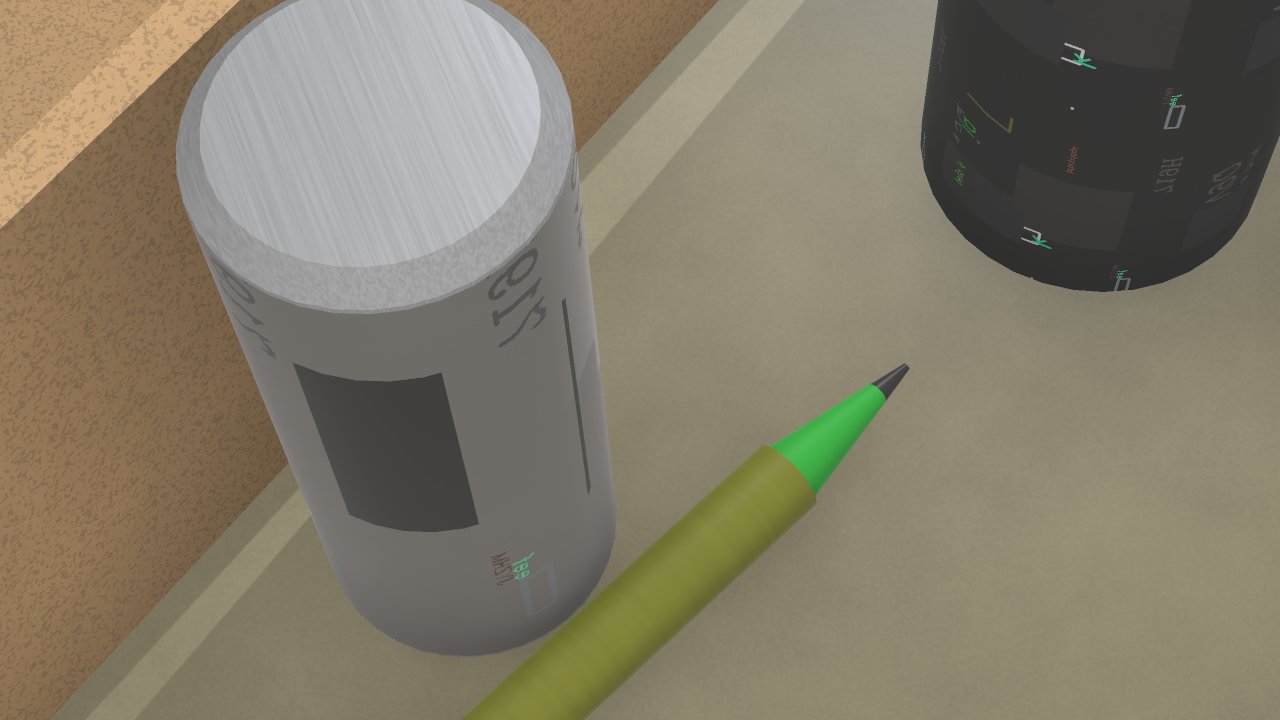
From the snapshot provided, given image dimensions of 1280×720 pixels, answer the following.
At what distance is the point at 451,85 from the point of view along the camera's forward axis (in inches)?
11.57

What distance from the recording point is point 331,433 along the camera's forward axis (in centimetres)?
31.9

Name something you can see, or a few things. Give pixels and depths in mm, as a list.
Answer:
- can (414, 304): 283 mm

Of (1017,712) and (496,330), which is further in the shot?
(1017,712)

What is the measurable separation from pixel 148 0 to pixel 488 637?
0.545 feet

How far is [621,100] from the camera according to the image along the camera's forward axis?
45.2 centimetres

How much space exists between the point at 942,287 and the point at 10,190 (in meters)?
0.19

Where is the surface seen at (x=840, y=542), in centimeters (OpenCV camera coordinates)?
(3.7, 3.3, 40.6)

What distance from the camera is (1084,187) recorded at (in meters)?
0.39

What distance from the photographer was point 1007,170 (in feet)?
1.31

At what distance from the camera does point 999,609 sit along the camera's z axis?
0.40 meters

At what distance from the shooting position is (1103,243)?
40.7 cm

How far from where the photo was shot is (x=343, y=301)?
28.3 cm

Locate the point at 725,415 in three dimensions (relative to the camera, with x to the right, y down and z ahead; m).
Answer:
(0.016, 0.010, 0.419)

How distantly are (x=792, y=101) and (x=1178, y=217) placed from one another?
8.8cm

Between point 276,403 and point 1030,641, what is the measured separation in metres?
0.15

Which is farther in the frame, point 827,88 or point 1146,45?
point 827,88

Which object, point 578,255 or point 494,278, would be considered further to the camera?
point 578,255
